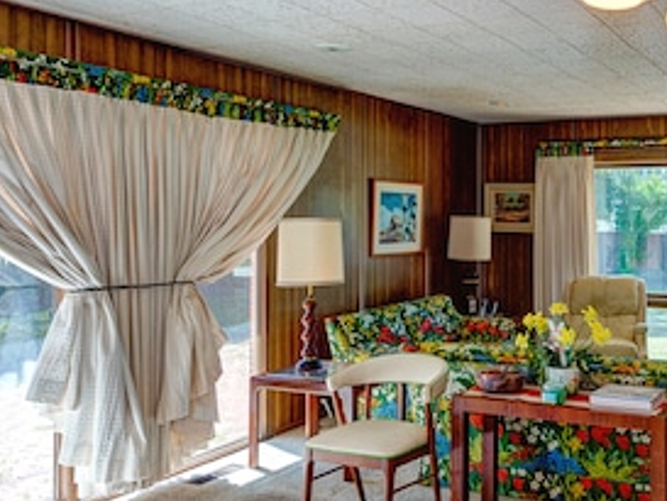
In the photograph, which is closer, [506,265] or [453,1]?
[453,1]

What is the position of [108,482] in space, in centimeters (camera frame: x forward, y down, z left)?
(407, 109, 102)

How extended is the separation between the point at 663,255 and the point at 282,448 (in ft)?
12.6

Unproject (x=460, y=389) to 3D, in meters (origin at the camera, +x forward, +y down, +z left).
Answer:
(3.77, 0.67, -0.62)

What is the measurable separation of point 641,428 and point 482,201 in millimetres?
4584

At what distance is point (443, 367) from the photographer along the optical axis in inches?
151

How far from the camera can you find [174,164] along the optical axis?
173 inches

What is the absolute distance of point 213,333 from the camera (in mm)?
4565

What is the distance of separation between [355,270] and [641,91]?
2.43m

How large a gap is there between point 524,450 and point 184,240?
6.88 feet

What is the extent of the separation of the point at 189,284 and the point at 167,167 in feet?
2.09

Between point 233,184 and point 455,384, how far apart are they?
5.78ft

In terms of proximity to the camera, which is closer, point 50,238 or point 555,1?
point 555,1

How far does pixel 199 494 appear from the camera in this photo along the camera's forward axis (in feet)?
14.1

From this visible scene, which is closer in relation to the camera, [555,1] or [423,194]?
[555,1]

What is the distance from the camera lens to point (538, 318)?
355 centimetres

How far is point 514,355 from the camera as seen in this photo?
401 centimetres

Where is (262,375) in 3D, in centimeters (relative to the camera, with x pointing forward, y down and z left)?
(475, 71, 37)

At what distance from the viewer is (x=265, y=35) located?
4111 mm

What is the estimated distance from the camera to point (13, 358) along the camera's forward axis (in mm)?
3977

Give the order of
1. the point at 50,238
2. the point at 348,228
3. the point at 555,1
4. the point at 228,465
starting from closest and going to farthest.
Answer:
the point at 555,1 → the point at 50,238 → the point at 228,465 → the point at 348,228

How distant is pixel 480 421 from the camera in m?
3.83

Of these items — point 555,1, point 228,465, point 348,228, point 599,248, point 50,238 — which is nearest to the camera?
point 555,1
